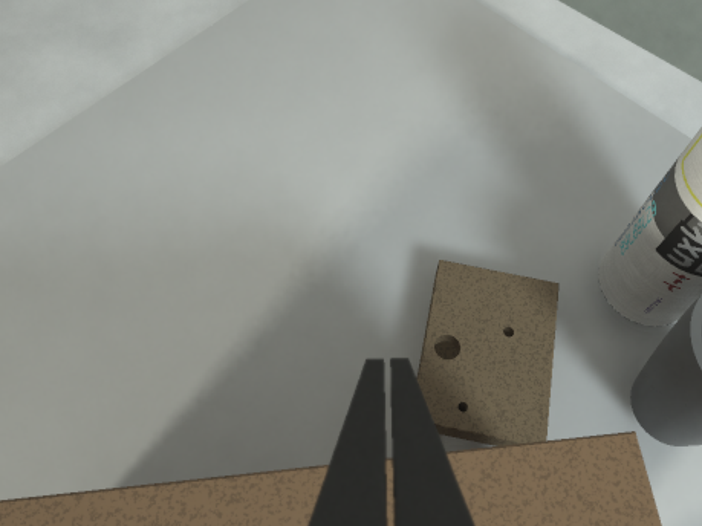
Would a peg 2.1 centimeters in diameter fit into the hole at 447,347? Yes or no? no
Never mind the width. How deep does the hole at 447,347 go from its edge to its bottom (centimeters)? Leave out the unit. 1.0
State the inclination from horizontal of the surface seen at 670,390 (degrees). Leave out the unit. 84
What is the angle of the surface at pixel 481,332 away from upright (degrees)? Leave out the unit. 90
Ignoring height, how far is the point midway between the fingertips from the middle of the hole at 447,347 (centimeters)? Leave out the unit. 8.7
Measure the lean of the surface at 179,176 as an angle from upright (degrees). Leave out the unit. 90
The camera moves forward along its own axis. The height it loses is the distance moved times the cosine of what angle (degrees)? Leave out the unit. 26
